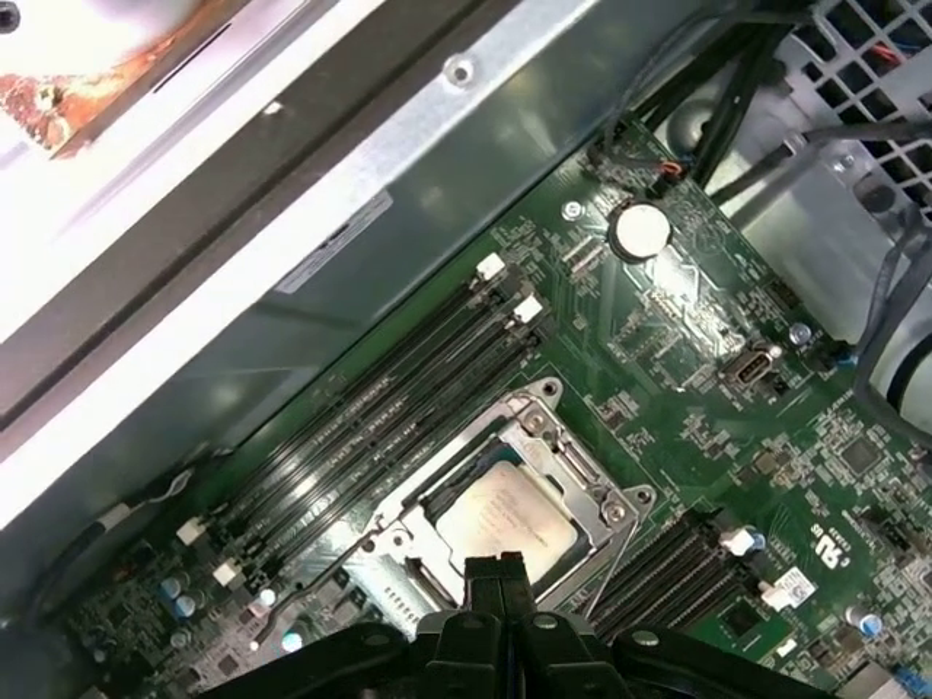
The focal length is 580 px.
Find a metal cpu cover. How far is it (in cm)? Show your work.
Location: (513, 484)
Edge pixels: (425, 591), (587, 451)
Size in pixels = √((587 - 425)² + (591 - 451)²) = 214 px
Physical size ≈ 8.2 cm
Depth = focal length × physical size / size in pixels = 580 × 8.2 / 214 = 22.2 cm
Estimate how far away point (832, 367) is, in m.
0.211
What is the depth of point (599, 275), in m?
0.225
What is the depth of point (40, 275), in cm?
25.2
